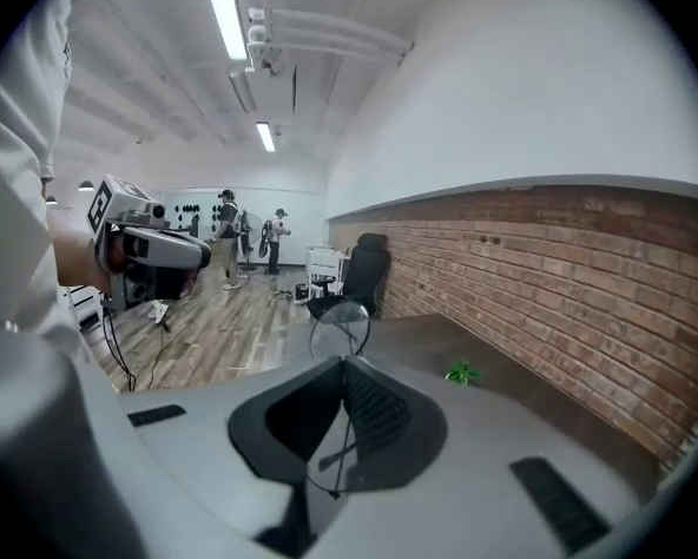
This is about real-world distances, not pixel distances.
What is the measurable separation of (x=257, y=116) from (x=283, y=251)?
3.39 meters

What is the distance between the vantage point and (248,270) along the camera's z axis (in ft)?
14.31

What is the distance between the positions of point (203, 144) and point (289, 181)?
2914 mm

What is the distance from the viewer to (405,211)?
137.4cm

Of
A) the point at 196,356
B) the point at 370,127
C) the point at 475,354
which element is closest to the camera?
the point at 475,354

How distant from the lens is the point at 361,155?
197.4 centimetres

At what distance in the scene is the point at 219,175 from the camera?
3782 mm

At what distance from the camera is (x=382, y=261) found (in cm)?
160.1

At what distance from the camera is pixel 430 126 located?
798 millimetres

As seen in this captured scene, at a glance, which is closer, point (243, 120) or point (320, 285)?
point (320, 285)

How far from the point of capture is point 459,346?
0.67 m

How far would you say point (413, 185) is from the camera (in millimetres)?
1033

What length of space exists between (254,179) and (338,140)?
8.320ft

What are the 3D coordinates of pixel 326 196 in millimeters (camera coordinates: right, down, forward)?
(-636, -2334, 4631)

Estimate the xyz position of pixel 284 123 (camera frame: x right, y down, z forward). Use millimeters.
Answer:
(-1216, -2994, 2566)

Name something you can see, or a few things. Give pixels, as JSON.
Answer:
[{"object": "round lens", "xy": [342, 328]}]

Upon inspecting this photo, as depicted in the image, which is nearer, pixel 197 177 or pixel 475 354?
pixel 475 354

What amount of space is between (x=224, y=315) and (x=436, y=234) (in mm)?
2575
